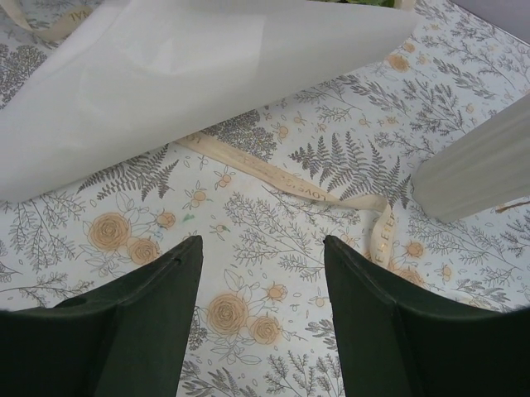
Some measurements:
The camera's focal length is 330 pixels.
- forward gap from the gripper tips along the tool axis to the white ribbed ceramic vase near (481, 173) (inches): 5.3
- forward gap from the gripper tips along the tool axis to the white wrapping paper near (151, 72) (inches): 7.3
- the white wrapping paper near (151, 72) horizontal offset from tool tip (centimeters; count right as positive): -9.8
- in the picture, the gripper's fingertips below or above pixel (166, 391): above
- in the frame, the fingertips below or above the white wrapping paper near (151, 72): below
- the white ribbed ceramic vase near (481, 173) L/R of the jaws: right
